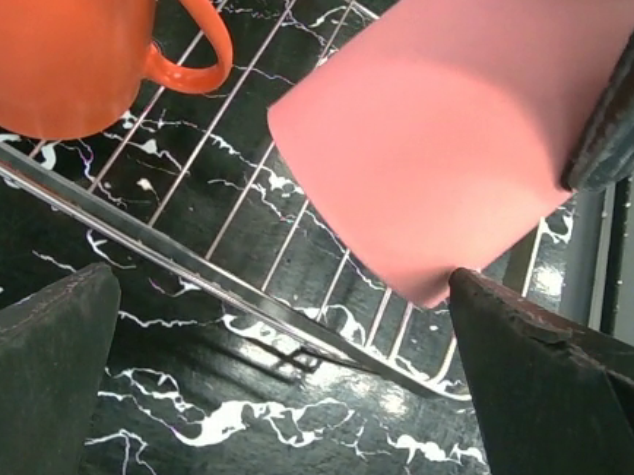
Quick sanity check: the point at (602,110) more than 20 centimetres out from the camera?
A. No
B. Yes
A

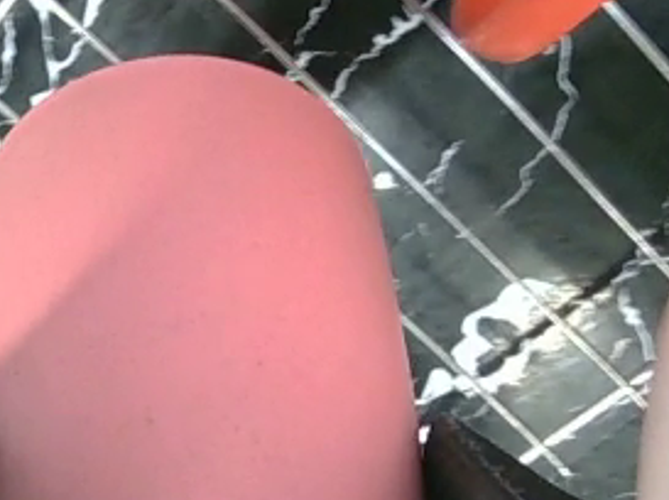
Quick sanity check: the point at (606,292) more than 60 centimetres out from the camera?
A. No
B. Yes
A

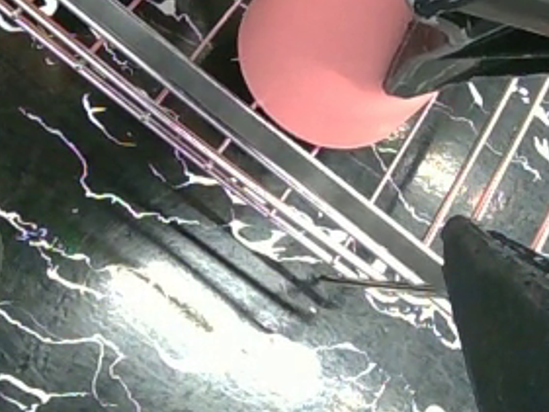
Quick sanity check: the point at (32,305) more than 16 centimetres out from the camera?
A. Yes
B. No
A

